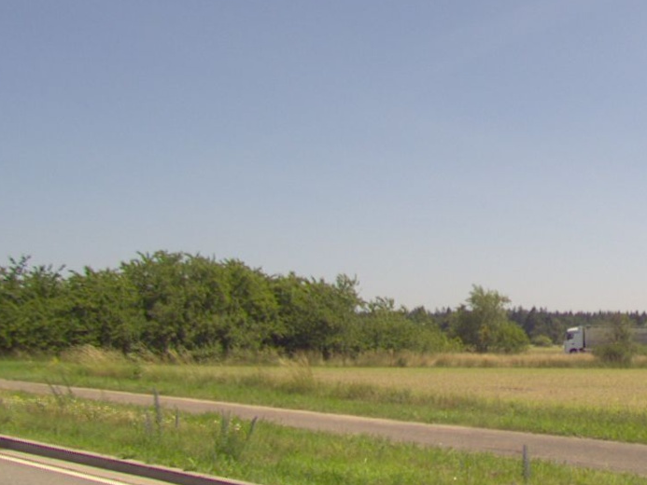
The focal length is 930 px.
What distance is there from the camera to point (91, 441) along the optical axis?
13.9 metres

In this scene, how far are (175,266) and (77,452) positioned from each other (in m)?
64.9

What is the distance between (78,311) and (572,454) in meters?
66.6

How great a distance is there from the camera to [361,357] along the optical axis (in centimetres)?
7170

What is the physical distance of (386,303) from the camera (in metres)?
79.6

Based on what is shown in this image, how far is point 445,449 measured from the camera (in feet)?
39.5

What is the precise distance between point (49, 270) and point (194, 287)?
10.6 m

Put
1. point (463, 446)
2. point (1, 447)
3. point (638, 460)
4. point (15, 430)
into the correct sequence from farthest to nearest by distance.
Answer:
point (15, 430), point (1, 447), point (463, 446), point (638, 460)

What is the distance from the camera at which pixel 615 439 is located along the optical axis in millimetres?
13327

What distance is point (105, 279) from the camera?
7447cm

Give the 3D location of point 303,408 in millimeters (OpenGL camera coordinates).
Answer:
(-391, -3444, -20158)

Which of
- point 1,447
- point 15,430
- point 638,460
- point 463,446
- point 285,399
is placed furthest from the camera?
point 285,399

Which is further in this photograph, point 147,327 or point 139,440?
point 147,327

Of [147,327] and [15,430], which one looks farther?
[147,327]

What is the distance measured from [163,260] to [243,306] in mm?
8303

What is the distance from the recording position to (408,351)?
7498 centimetres

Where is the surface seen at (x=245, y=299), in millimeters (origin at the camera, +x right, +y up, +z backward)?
(-5885, -4477, -76343)

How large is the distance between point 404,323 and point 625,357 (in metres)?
18.9

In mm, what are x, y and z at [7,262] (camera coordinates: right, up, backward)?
(-21985, -1603, -73651)

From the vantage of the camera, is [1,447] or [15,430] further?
[15,430]

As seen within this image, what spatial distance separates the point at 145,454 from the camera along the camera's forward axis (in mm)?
11722

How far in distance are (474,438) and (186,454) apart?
4.29m

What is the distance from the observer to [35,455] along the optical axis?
13101 millimetres
